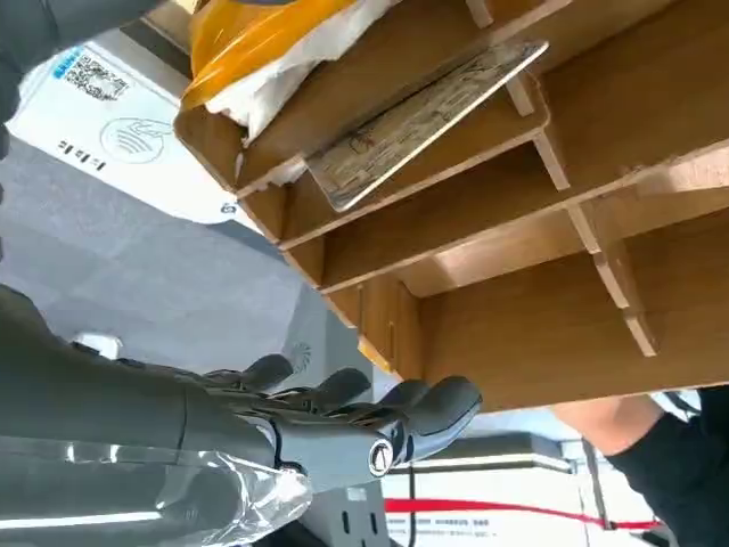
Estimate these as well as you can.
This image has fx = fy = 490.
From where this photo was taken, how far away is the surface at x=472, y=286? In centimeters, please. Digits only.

23.6

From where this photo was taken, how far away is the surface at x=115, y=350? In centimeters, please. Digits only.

287.0

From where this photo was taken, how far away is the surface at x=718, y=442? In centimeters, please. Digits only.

57.8

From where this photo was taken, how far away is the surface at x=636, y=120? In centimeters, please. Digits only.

13.7

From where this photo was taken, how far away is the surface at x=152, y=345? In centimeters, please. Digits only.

283.4

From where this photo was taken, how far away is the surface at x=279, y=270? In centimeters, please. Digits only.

206.6

